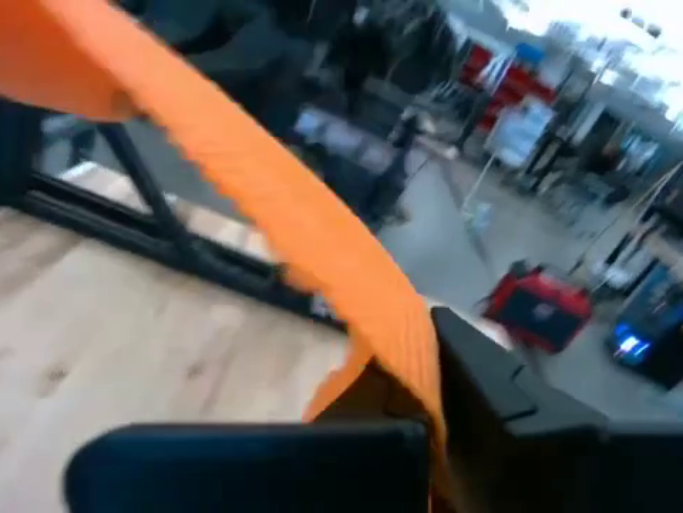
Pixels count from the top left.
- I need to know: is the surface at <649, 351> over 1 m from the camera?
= yep
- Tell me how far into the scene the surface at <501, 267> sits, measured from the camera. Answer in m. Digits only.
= 3.34
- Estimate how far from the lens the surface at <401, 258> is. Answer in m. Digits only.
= 2.82
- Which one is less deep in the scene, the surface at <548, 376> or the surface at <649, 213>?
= surface at <548, 376>
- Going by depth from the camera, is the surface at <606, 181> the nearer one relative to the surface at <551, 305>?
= nope
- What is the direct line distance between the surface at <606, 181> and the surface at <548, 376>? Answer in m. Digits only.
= 2.89
